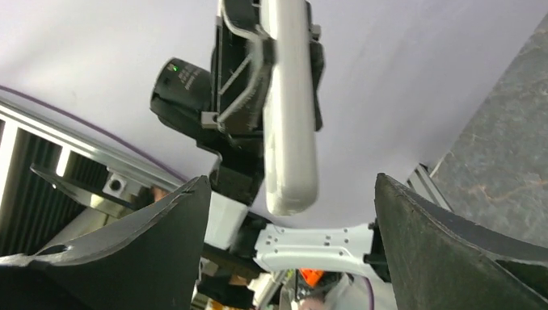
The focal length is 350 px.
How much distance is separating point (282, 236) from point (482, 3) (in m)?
0.546

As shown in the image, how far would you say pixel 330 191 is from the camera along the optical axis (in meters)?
0.794

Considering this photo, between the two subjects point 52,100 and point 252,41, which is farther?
point 52,100

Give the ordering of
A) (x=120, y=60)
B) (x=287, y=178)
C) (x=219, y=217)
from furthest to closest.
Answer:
1. (x=120, y=60)
2. (x=219, y=217)
3. (x=287, y=178)

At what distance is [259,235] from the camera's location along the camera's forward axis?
22.16 inches

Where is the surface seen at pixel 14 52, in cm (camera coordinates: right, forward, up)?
(-52.9, 73.4, 21.2)

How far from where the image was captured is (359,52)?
0.664 meters

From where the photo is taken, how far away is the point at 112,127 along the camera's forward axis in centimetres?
78.2

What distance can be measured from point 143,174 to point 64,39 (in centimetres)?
31.4

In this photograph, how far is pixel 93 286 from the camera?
0.216 feet

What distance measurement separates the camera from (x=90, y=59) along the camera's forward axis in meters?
0.723

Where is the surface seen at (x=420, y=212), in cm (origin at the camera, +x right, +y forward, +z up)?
(4.2, 9.8, -1.6)

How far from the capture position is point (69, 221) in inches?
180.35

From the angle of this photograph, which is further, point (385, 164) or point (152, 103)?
point (385, 164)

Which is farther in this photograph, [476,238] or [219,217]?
[219,217]

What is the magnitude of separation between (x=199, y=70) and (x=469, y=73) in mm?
566

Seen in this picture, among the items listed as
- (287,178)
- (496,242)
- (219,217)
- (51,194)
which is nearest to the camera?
(496,242)

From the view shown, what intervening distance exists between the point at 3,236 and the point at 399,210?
4.322 metres

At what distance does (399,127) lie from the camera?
2.346 ft

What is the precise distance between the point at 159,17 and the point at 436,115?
0.584 meters

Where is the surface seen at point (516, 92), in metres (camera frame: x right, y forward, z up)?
(0.395, 0.538, 0.102)

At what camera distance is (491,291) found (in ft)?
0.195

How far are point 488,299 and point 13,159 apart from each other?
375.6cm
